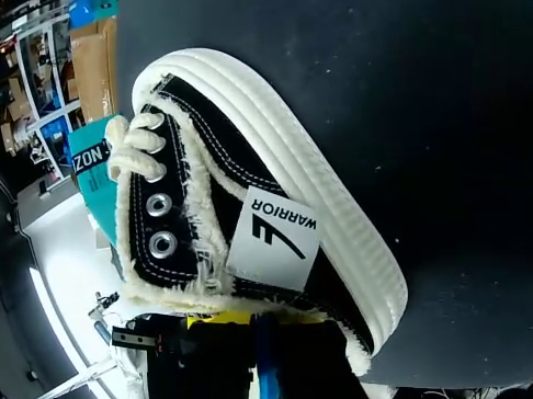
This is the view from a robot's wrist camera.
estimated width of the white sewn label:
34 millimetres
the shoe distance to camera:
104 millimetres
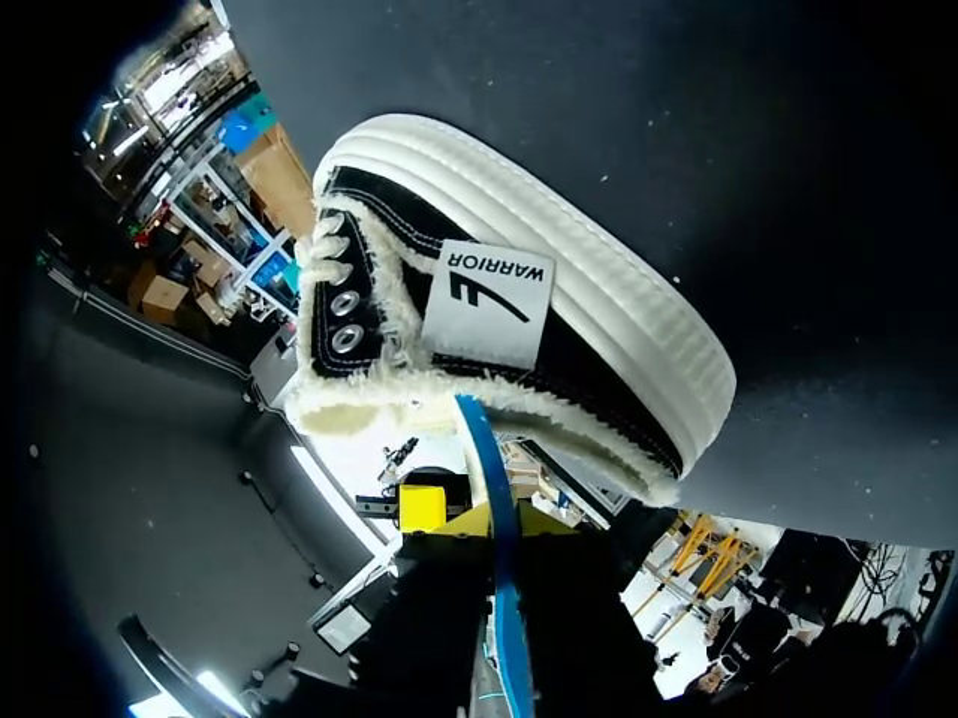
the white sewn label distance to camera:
91 millimetres
